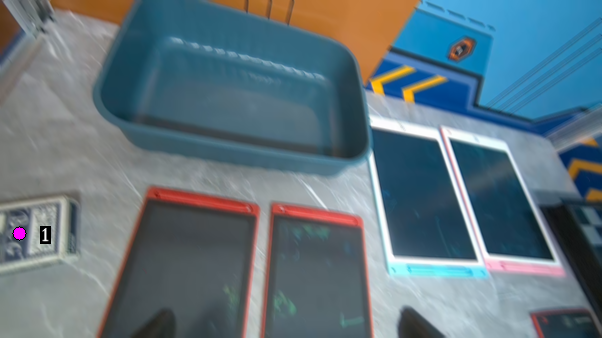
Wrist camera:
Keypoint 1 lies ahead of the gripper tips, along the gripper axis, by 5 in.
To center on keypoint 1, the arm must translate left.
